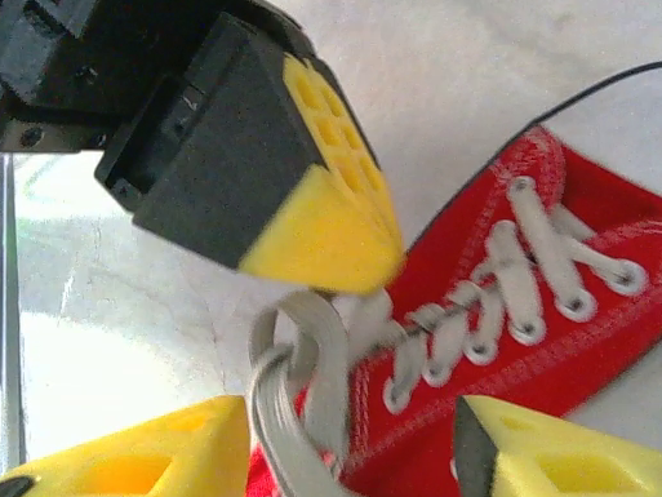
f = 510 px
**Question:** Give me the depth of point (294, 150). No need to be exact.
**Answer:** 0.12 m

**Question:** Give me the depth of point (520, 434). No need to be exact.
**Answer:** 0.07 m

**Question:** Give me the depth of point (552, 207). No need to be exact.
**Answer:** 0.16 m

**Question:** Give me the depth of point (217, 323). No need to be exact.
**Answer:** 0.27 m

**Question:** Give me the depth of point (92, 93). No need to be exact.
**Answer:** 0.12 m

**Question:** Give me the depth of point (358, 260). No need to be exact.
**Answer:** 0.13 m

